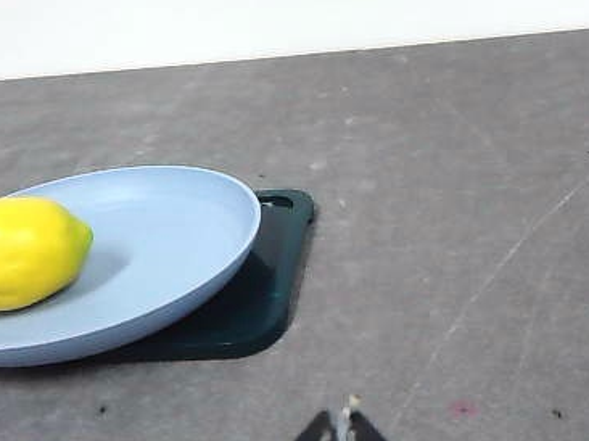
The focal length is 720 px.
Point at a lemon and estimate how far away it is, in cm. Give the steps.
Location: (7, 251)
Edges: (3, 199), (15, 308)
Size in pixels = √((15 − 3)² + (308 − 199)²) = 110 px
Physical size ≈ 5.6 cm
Depth = focal length × physical size / size in pixels = 720 × 5.6 / 110 = 36.7 cm
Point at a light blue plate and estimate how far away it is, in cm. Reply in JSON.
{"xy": [174, 227], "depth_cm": 43.5}
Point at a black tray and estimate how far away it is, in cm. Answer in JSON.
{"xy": [247, 316], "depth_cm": 36.5}
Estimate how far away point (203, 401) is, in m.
0.323
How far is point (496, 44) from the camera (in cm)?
71.5
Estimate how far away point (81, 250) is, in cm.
38.2
